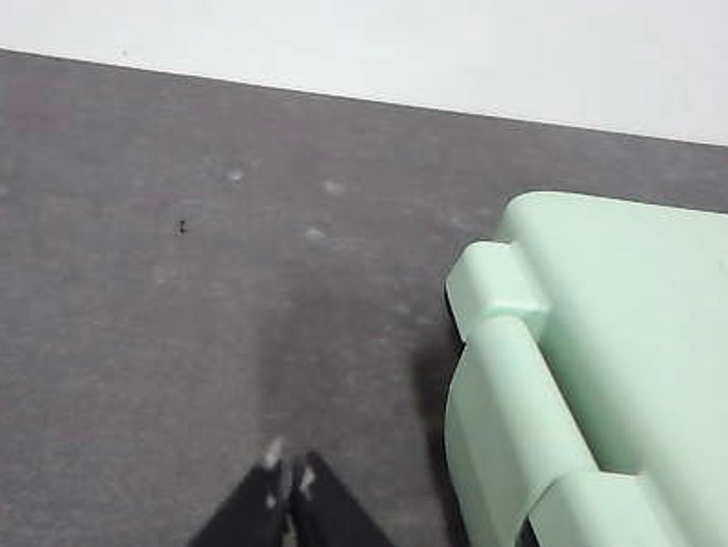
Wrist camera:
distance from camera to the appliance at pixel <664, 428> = 22.9 cm
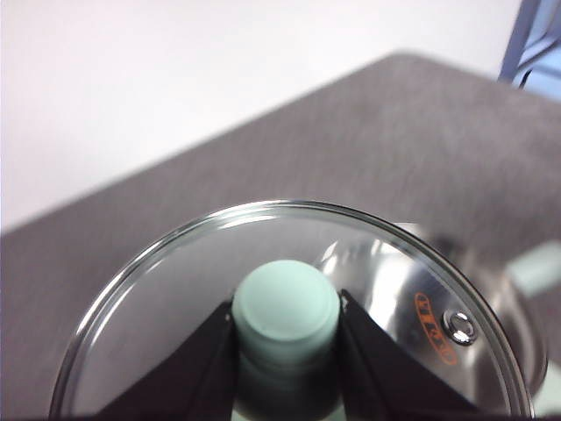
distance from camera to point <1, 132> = 45.9 cm
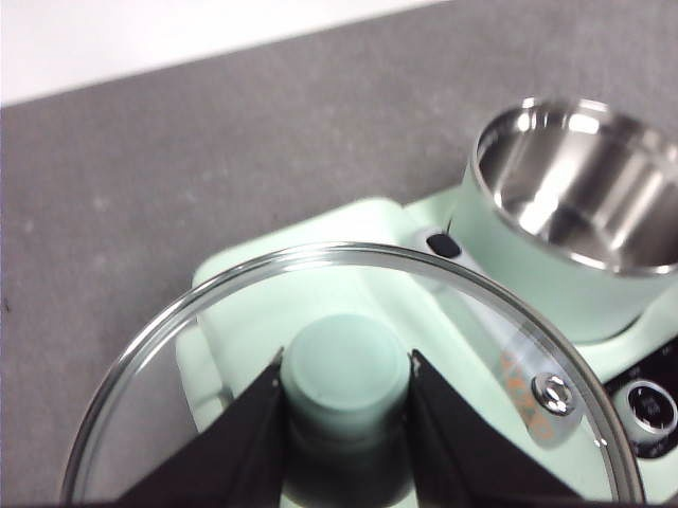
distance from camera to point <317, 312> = 18.7 cm
